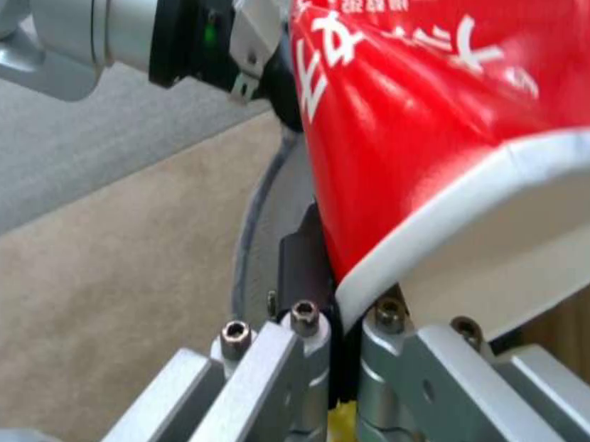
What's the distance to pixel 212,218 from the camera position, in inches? 27.7 in.
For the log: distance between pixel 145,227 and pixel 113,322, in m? 0.165 m.
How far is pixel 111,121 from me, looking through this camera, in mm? 890 mm.
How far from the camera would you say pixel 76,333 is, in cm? 64.0 cm.
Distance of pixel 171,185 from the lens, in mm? 772 mm.
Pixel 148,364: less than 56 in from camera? Yes.
